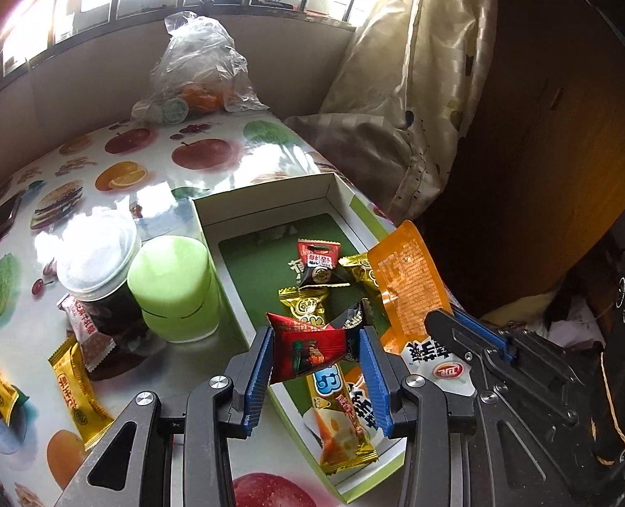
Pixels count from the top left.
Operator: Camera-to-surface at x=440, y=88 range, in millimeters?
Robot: 442
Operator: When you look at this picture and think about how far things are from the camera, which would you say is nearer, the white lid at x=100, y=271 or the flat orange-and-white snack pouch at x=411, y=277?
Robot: white lid
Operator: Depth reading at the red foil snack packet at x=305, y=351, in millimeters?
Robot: 114
